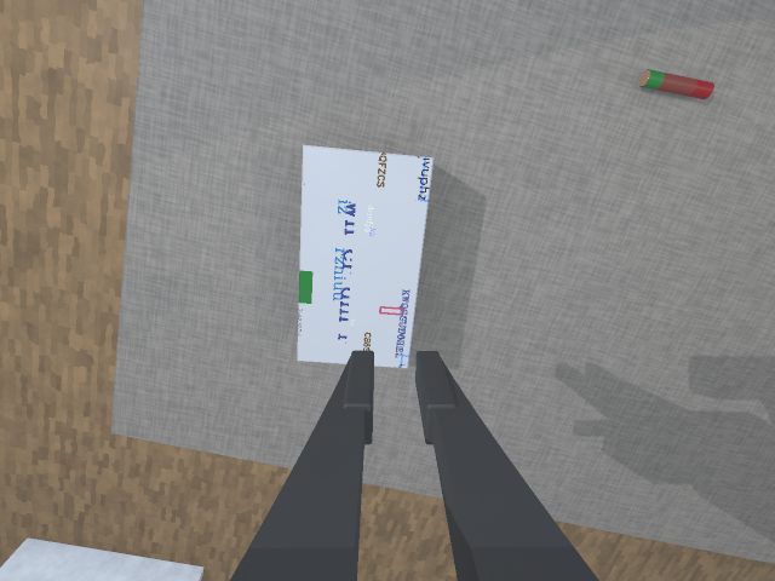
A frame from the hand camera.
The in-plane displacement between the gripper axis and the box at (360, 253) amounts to 1.6 centimeters to the left and 1.3 centimeters up.
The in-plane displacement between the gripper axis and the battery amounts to 18.4 centimeters to the right and 11.2 centimeters up.
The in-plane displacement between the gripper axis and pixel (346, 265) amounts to 2.5 centimeters to the left and 0.5 centimeters up.
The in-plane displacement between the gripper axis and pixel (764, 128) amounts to 25.9 centimeters to the right and 8.7 centimeters up.
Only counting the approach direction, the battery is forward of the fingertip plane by 16.5 centimeters.
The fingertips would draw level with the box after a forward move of 11.9 centimeters.
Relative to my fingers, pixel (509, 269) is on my right.
